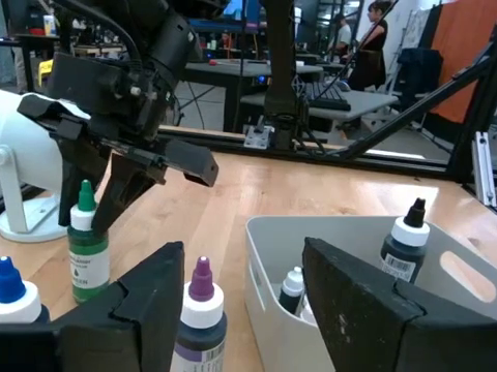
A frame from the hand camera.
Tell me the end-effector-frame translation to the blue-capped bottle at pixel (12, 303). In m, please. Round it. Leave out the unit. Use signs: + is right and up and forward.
(-0.12, -0.07, 0.06)
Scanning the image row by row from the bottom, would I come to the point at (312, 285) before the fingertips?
yes
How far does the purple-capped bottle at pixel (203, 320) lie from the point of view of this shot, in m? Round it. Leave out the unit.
0.19
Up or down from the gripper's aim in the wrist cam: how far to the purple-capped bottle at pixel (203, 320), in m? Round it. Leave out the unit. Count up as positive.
-0.08
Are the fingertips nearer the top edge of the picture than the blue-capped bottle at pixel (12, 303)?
yes
